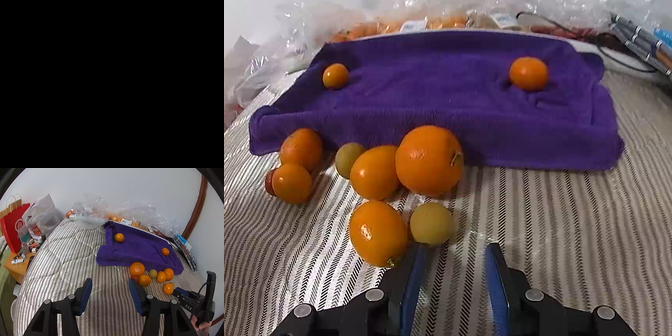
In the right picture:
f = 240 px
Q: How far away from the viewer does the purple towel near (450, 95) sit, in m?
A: Approximately 0.221m.
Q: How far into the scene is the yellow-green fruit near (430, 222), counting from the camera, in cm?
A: Somewhere near 12.3cm.
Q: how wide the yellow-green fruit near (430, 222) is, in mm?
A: The yellow-green fruit near (430, 222): about 23mm.
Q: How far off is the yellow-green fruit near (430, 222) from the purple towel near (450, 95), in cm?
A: The distance is about 14.6cm.
